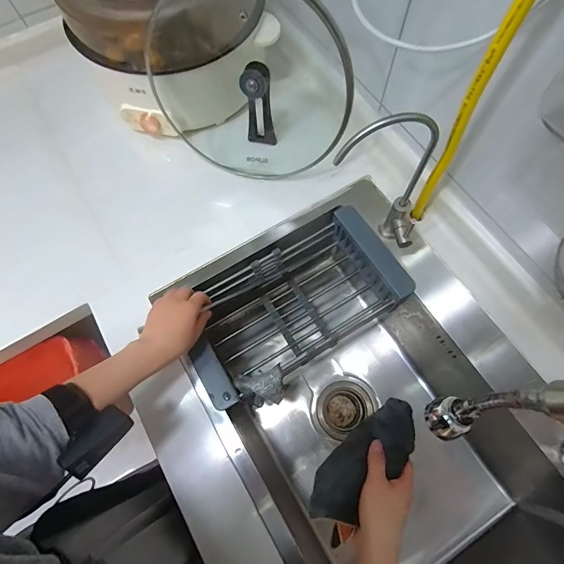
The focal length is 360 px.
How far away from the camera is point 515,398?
299 millimetres

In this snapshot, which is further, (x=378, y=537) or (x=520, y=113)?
(x=520, y=113)

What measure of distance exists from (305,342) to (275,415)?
18.1cm

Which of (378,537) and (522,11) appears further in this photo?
(378,537)

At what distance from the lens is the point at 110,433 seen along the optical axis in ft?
1.240

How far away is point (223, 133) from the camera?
71.9 cm

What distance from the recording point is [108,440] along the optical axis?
37.6cm

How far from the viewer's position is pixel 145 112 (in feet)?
2.170

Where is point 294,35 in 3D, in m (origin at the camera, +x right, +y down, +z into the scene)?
(0.023, -0.471, 0.697)

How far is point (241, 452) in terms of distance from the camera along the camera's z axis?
21.16 inches

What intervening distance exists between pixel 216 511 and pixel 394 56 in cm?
71.9

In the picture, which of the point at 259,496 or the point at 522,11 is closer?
the point at 522,11

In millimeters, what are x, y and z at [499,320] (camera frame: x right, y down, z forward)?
(352, 63, 589)

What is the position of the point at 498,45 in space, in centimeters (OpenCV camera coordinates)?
(20.1, -21.9, 33.7)

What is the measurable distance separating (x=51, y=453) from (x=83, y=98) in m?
0.680

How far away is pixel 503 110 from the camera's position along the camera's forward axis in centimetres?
44.4

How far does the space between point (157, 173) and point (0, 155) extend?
1.254ft

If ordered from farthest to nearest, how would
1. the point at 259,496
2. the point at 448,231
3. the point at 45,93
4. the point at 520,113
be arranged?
the point at 45,93, the point at 448,231, the point at 259,496, the point at 520,113

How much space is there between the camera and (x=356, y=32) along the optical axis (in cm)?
61.9

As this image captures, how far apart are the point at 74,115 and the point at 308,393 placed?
0.748 meters

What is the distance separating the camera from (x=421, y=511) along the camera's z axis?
0.646 metres

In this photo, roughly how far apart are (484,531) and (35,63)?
129.0 cm

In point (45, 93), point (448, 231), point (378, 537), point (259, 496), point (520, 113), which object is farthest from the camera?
point (45, 93)
